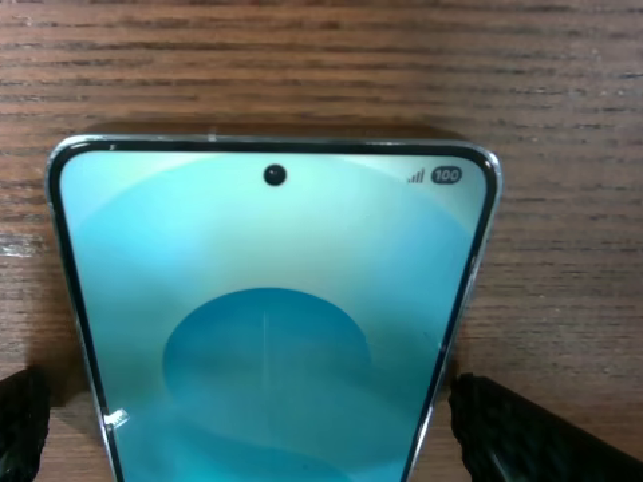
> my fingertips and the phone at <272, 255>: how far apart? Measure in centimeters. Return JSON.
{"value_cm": 3.9}
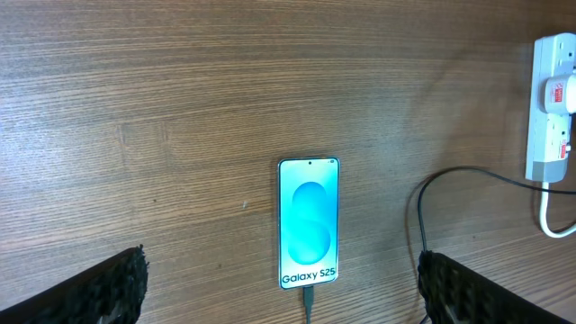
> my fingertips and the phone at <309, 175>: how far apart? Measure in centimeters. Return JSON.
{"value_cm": 21.9}
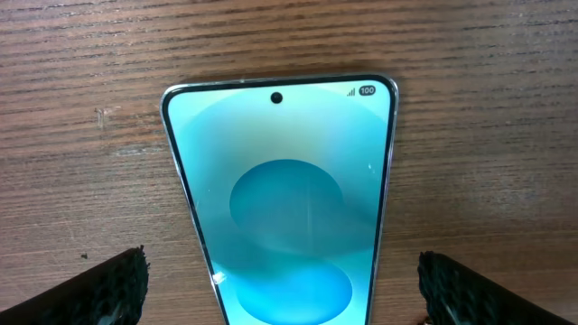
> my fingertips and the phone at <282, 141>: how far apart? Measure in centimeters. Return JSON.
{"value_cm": 4.1}
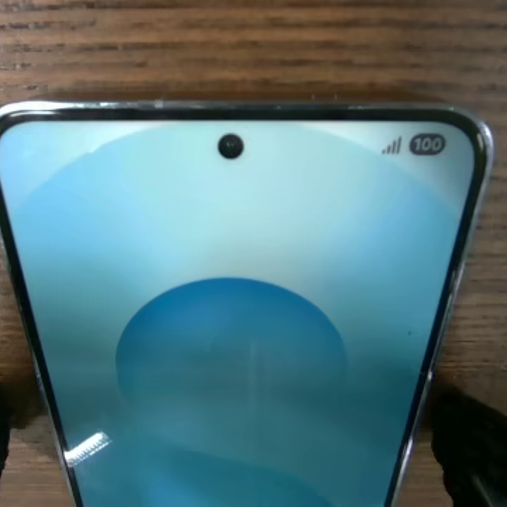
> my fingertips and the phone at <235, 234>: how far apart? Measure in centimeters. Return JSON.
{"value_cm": 4.6}
